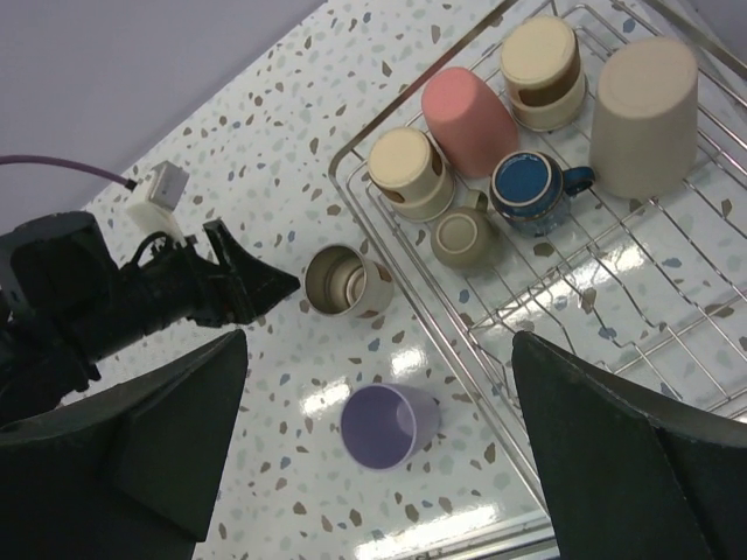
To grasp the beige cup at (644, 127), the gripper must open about 7.0 cm.
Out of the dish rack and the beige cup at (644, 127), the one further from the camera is the dish rack.
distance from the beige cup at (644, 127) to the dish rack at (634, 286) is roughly 17.2 cm
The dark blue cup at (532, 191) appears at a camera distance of 38.1 cm.
